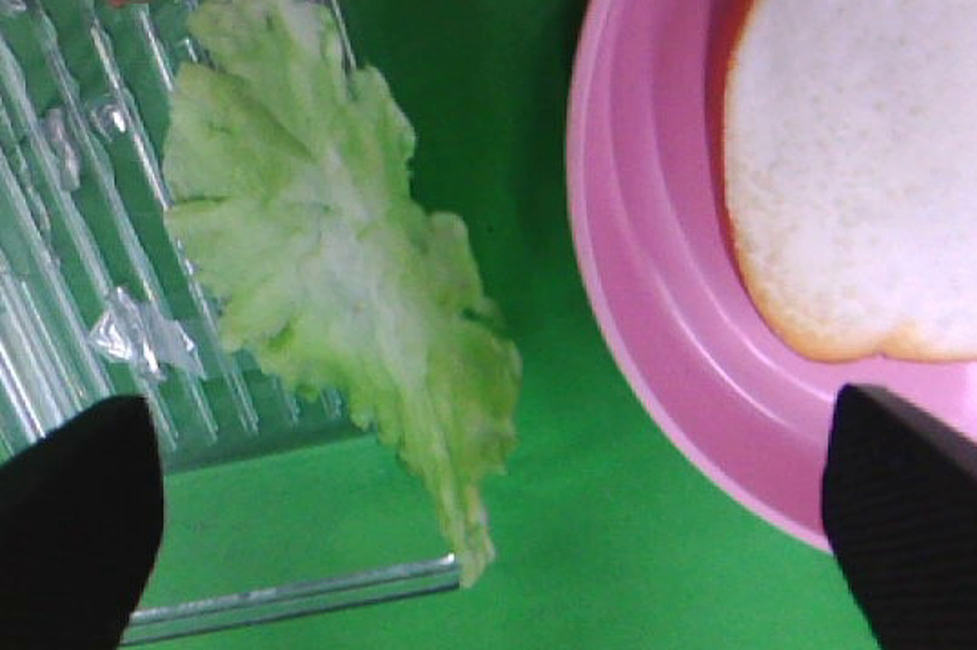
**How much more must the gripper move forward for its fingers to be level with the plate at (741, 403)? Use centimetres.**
Roughly 7.6 centimetres ahead of the tips.

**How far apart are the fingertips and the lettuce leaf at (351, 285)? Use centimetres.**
roughly 7.6 centimetres

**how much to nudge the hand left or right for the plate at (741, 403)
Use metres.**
0.059 metres right to line up with the plate at (741, 403).

